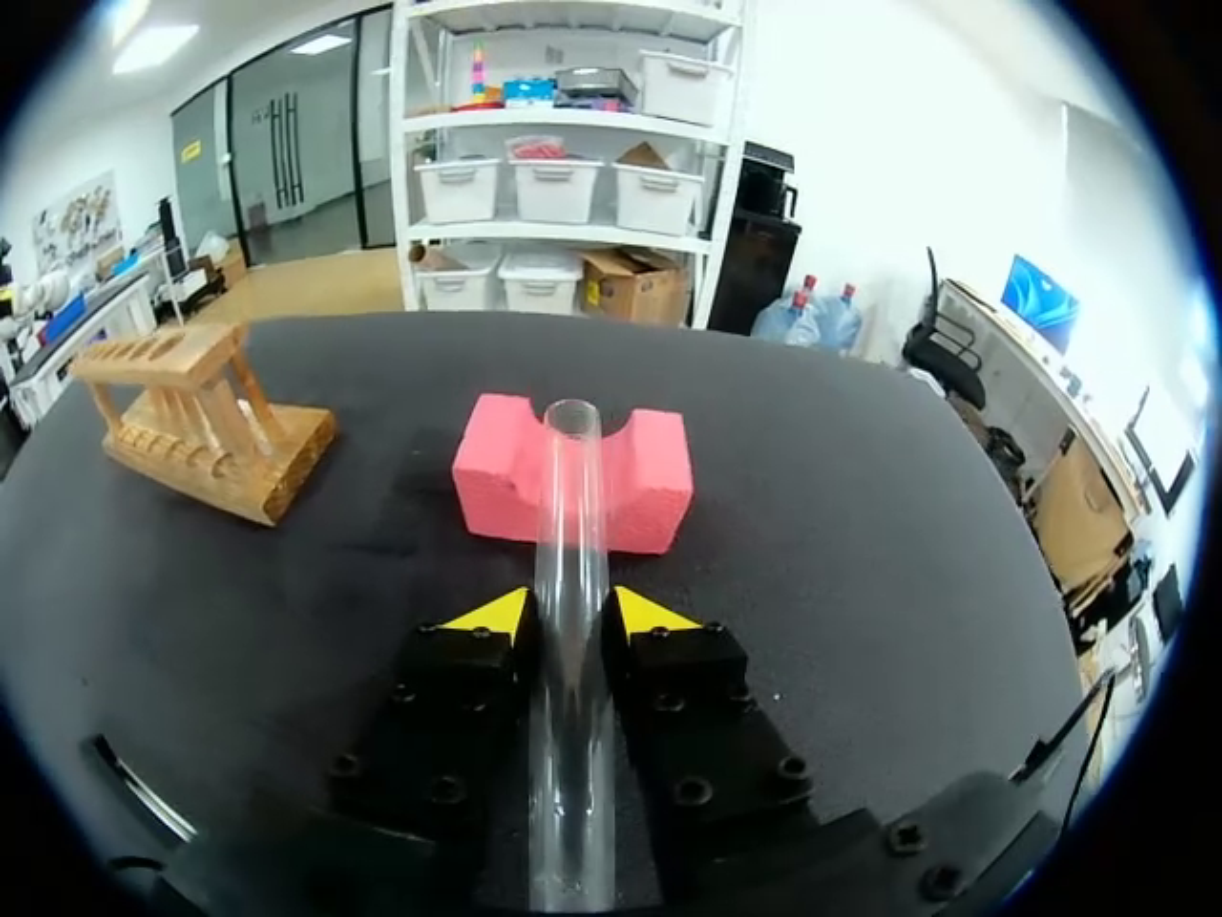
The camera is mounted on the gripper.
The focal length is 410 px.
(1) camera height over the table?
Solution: 0.136 m
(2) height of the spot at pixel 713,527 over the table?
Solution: 0.000 m
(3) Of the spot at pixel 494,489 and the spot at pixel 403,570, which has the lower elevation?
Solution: the spot at pixel 403,570
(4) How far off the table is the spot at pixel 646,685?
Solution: 0.058 m
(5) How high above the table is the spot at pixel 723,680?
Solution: 0.059 m
